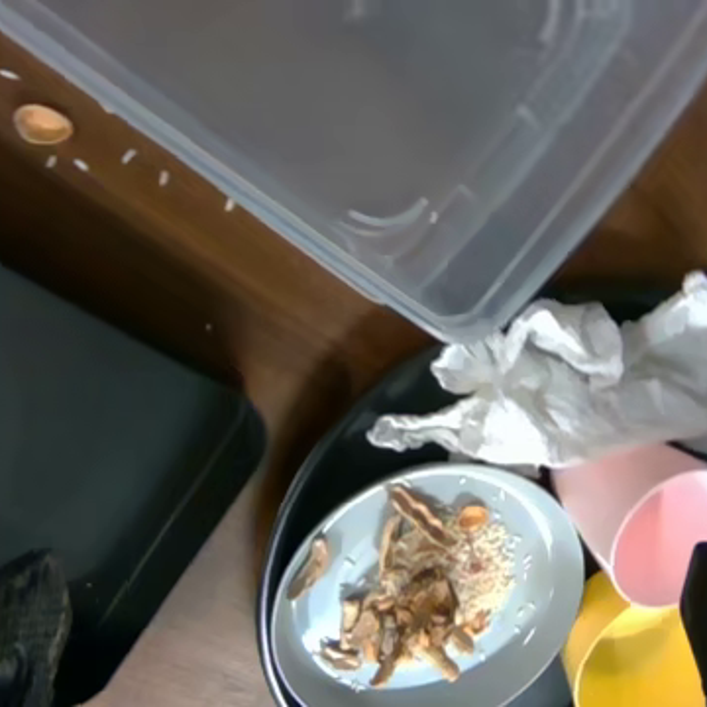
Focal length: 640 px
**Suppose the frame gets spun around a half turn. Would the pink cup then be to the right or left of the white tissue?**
left

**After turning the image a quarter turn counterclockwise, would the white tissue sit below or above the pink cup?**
below

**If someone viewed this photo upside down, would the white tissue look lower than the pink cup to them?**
yes

